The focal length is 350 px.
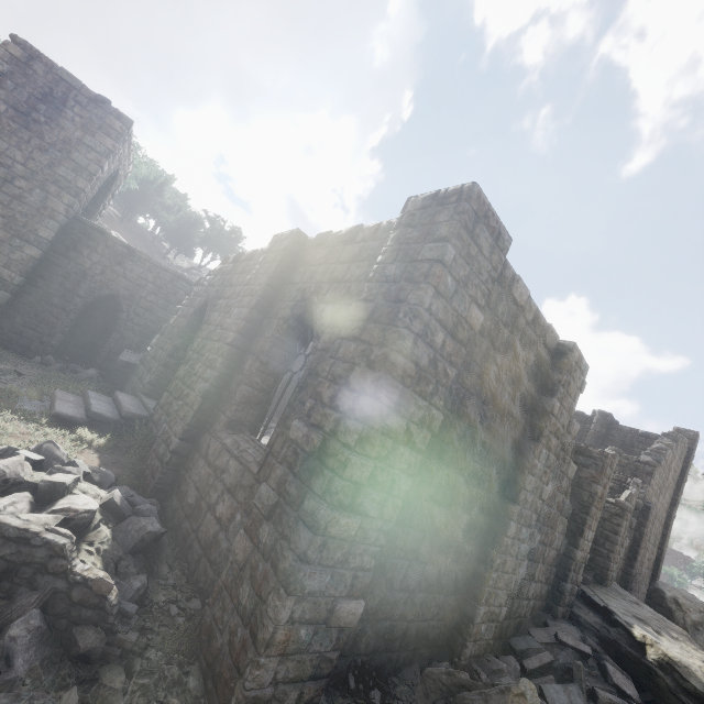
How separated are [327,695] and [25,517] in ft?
14.5

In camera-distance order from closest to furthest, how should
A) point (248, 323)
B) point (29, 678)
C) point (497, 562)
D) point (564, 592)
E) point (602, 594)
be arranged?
point (29, 678) → point (497, 562) → point (248, 323) → point (564, 592) → point (602, 594)

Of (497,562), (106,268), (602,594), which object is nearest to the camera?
(497,562)

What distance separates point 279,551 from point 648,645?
11522 mm

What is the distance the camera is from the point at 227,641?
4.10 metres

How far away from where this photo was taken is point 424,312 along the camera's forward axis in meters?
4.57

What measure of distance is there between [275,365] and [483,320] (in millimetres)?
4325

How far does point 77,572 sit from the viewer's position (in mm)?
3826

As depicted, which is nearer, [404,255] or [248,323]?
[404,255]

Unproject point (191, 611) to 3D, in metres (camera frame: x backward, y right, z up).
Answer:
(-4.87, -2.21, -3.58)

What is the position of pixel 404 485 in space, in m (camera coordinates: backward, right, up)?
(-4.80, 0.71, -1.82)

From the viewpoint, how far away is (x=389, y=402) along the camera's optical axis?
4398mm

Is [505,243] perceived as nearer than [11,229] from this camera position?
Yes

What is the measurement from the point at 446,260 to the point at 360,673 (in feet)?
20.1

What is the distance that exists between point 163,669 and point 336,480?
2.87 m

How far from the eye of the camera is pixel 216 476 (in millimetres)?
6637

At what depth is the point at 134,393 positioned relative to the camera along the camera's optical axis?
1312cm

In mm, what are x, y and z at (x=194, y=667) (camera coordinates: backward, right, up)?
(-4172, -1871, -3735)

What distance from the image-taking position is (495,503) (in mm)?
7023

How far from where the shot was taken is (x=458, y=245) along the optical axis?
15.8 ft

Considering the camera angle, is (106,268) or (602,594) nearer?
(602,594)

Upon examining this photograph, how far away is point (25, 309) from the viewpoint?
14.7 meters

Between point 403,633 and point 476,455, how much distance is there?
3.13 meters
